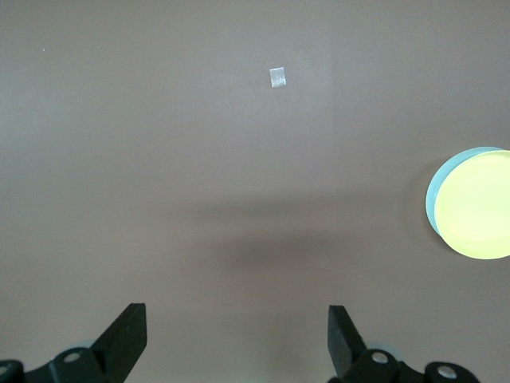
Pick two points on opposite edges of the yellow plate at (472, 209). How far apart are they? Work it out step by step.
Real size ≈ 18.0 cm
Opposite edges: (472, 157), (472, 257)
Apparent size = 257 - 157 = 100 px
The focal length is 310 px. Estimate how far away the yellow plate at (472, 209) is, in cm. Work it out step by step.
Distance = focal length × real size / apparent size = 310 × 18.0 / 100 = 55.8 cm
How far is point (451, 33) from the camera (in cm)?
48.1
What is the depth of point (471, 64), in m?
0.49
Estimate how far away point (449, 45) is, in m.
0.49
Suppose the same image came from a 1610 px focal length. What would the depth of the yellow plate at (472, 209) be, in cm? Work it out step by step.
Distance = focal length × real size / apparent size = 1610 × 18.0 / 100 = 289.8 cm
